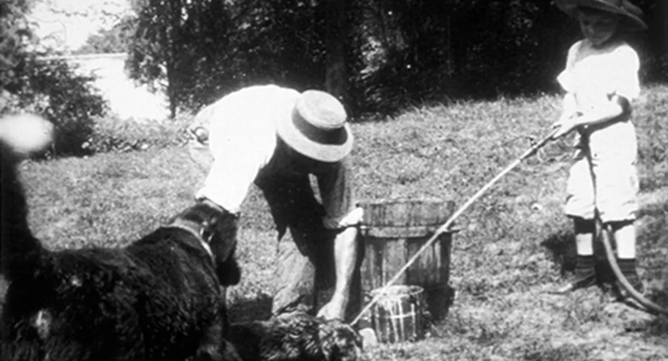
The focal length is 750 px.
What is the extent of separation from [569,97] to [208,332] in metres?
3.26

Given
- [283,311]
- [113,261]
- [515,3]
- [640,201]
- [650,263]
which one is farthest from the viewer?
[515,3]

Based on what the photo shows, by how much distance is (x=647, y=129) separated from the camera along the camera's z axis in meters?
8.98

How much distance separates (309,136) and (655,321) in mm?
2437

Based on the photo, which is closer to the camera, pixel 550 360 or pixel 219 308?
pixel 219 308

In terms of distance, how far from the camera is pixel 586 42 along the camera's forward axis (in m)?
5.33

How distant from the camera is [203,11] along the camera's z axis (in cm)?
1959

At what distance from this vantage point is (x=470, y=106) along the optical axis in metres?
11.8

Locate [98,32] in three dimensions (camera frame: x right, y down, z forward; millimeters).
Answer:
(-5234, -3302, 16781)

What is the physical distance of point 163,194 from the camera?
30.4ft

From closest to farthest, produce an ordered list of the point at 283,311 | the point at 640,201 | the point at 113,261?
the point at 113,261
the point at 283,311
the point at 640,201

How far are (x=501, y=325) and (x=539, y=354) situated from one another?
1.78 ft

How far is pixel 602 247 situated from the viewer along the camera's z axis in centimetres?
606

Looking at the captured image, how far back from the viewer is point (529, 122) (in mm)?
10078

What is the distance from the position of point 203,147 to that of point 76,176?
19.5 feet

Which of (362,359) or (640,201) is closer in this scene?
(362,359)

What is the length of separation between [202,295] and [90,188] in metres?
6.82

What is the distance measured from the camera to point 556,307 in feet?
16.8

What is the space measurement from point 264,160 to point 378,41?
15.4 meters

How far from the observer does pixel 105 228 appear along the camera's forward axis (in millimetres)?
7875

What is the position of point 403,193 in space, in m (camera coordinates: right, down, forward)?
(0.80, 0.15, 8.62)

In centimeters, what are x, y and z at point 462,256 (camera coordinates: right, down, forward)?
(110, 65, 647)
